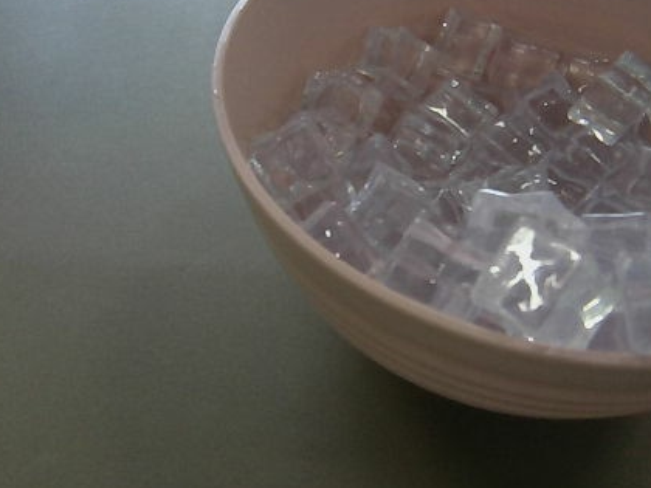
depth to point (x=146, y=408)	246 mm
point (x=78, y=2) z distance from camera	408 mm
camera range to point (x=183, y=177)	317 mm
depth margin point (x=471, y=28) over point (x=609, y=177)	42 mm
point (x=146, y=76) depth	363 mm
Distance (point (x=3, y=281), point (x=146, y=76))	135 mm
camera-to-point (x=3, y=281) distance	279 mm
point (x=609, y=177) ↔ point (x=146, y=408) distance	176 mm
